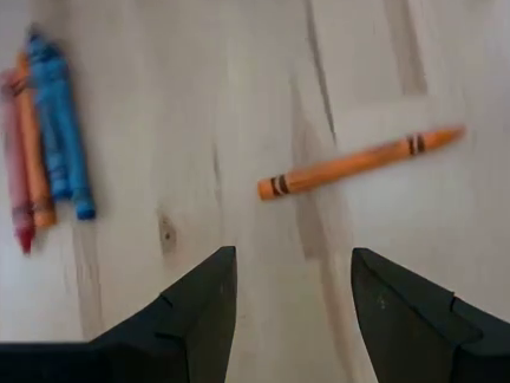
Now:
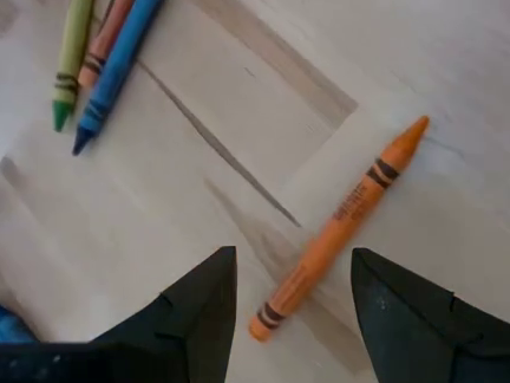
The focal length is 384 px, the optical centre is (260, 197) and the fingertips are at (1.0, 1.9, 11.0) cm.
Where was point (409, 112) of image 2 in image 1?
[453, 116]
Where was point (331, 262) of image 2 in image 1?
[346, 176]
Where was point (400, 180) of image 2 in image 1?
[424, 156]
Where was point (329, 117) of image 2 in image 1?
[404, 85]
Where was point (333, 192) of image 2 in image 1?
[375, 135]
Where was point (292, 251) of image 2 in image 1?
[319, 156]
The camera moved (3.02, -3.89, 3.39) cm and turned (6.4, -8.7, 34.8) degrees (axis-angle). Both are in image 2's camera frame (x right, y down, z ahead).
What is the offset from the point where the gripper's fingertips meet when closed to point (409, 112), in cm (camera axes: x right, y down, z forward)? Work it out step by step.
Same point in image 1: (453, 116)
Lens distortion: small
Without the rotation = (453, 116) rotated by (-6.4, 8.7, -34.8) degrees = (446, 36)
Shift in y = 36 - 112 = -76 px
Pixels from centre = 36 - 197 = -161 px
Depth = (focal length × move down - pixels from centre × move ahead) / shift = (384 × (-3.89) - (-161) × 3.39) / (-76) = (-1493.76 - (-545.79)) / (-76) = -947.97 / (-76) = 12.5 cm
Right of the camera = (x - centre x) × depth / focal length = (409 - 260) × 12.5 / 384 = 4.9 cm
Down from the camera = (y - centre y) × depth / focal length = (112 - 197) × 12.5 / 384 = -2.8 cm
Offset = (right, down, depth) - fingertips = (4.9, -2.8, 12.5) - (1.0, 1.9, 11.0) = (3.9, -4.7, 1.5) cm
Between the fingers? no
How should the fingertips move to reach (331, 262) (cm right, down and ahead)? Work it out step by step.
Same point in image 1: (346, 176)
Lens distortion: small
Without the rotation = (346, 176) rotated by (-6.4, 8.7, -34.8) degrees = (389, 152)
Shift in y = 152 - 262 = -110 px
Pixels from centre = 152 - 197 = -45 px
Depth = (focal length × move down - pixels from centre × move ahead) / shift = (384 × (-3.89) - (-45) × 3.39) / (-110) = (-1493.76 - (-152.55)) / (-110) = -1341.21 / (-110) = 12.2 cm
Right of the camera = (x - centre x) × depth / focal length = (331 - 260) × 12.2 / 384 = 2.3 cm
Down from the camera = (y - centre y) × depth / focal length = (262 - 197) × 12.2 / 384 = 2.1 cm
Offset = (right, down, depth) - fingertips = (2.3, 2.1, 12.2) - (1.0, 1.9, 11.0) = (1.3, 0.2, 1.2) cm
Between the fingers? maybe
